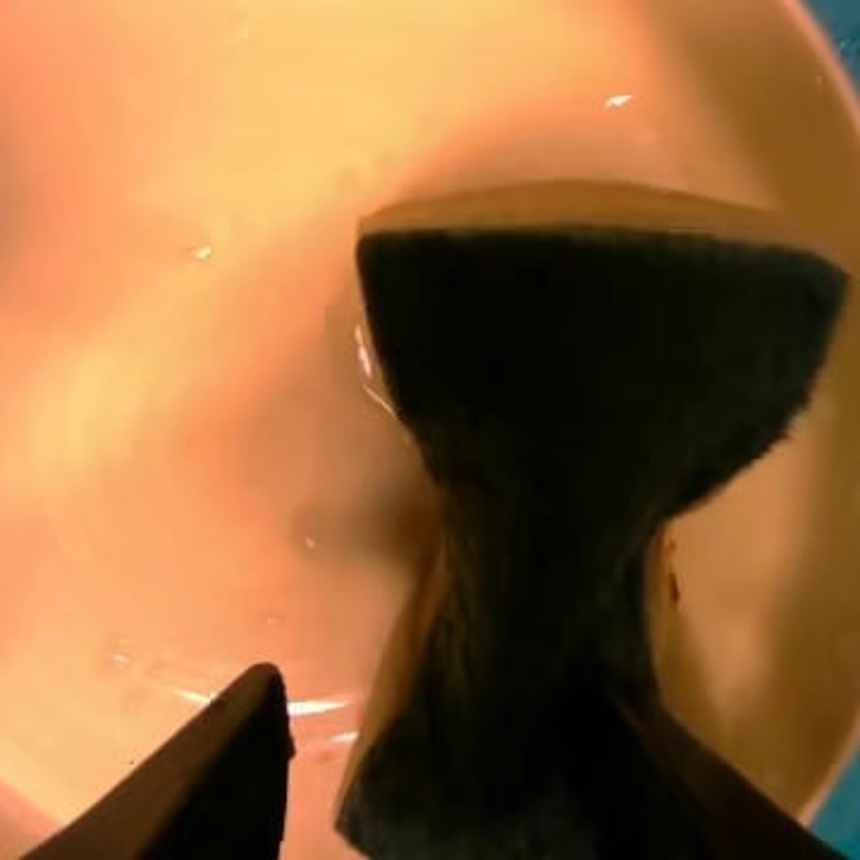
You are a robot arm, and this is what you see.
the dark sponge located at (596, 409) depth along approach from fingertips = 0.5 cm.
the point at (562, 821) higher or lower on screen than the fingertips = Lower.
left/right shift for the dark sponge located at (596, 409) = Right by 1.8 cm.
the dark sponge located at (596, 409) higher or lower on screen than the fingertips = Higher.
